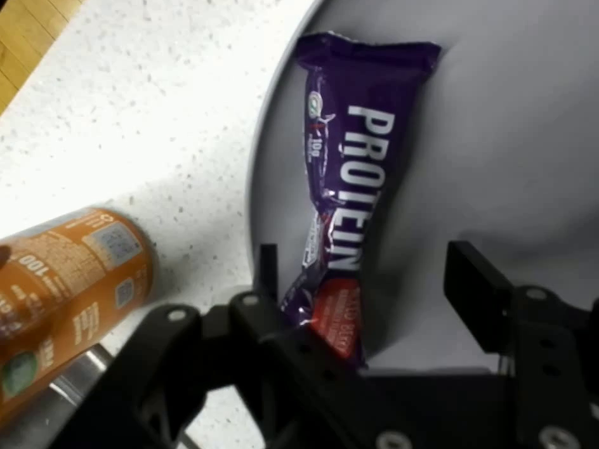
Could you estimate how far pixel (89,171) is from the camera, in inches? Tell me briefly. The photo places pixel (89,171) at a depth of 8.4 inches.
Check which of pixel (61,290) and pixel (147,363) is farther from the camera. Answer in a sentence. Of pixel (61,290) and pixel (147,363), the one sitting further away is pixel (61,290).
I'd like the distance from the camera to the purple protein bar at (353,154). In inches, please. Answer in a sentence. In this image, the depth of the purple protein bar at (353,154) is roughly 6.3 inches.
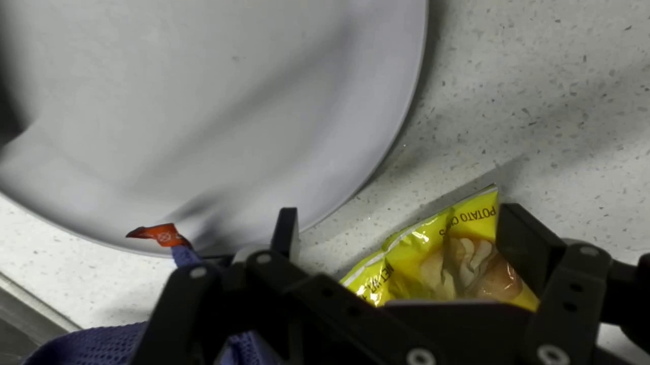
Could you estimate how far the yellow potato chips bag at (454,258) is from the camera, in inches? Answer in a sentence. The photo places the yellow potato chips bag at (454,258) at a depth of 8.6 inches.
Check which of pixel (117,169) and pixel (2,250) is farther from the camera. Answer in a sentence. Of pixel (117,169) and pixel (2,250), the one sitting further away is pixel (2,250).
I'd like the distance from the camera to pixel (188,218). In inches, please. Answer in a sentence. In this image, the depth of pixel (188,218) is roughly 9.3 inches.
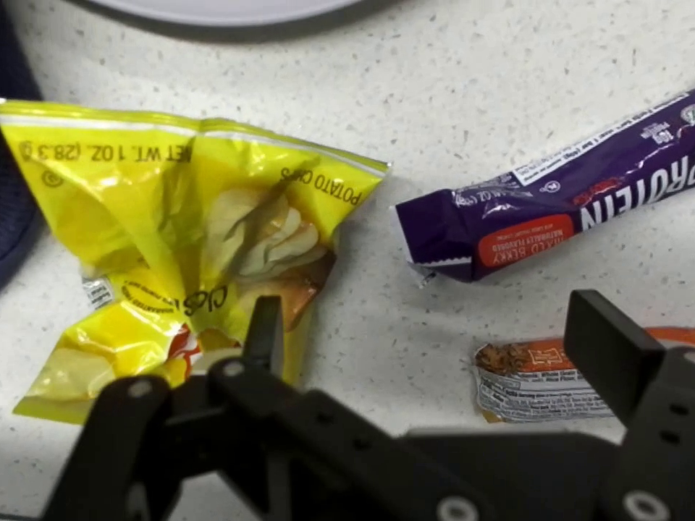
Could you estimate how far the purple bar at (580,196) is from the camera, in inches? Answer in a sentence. The photo places the purple bar at (580,196) at a depth of 8.2 inches.
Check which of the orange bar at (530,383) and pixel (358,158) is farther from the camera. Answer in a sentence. Of the orange bar at (530,383) and pixel (358,158), the one sitting further away is the orange bar at (530,383).
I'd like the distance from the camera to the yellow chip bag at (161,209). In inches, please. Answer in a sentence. In this image, the depth of the yellow chip bag at (161,209) is roughly 6.9 inches.
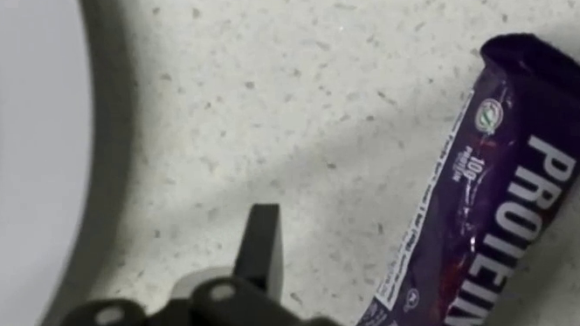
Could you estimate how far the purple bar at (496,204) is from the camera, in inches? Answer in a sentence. The photo places the purple bar at (496,204) at a depth of 6.6 inches.
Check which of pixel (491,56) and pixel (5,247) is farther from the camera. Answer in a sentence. Of pixel (491,56) and pixel (5,247), the one sitting further away is pixel (5,247).
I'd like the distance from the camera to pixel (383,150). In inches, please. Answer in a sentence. In this image, the depth of pixel (383,150) is roughly 7.6 inches.
